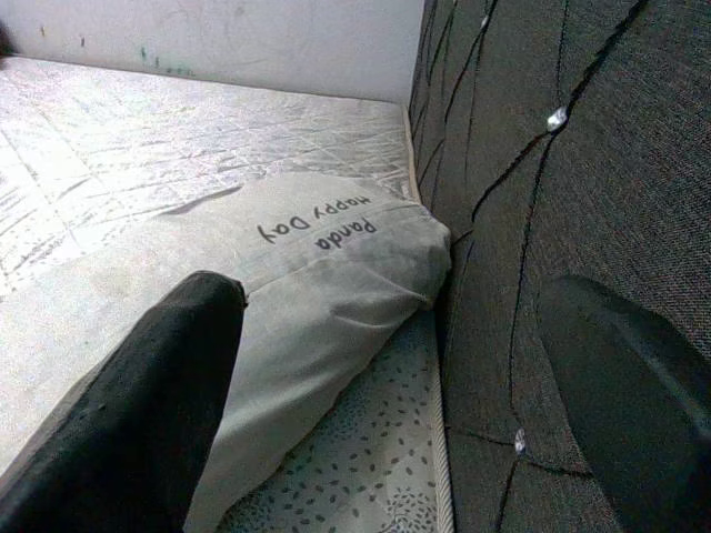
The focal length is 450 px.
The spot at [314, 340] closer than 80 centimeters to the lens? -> Yes
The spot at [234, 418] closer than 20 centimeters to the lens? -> No
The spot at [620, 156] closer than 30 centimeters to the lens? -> Yes
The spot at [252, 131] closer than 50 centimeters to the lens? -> No
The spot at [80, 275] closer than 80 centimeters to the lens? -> Yes
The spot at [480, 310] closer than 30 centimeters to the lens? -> No
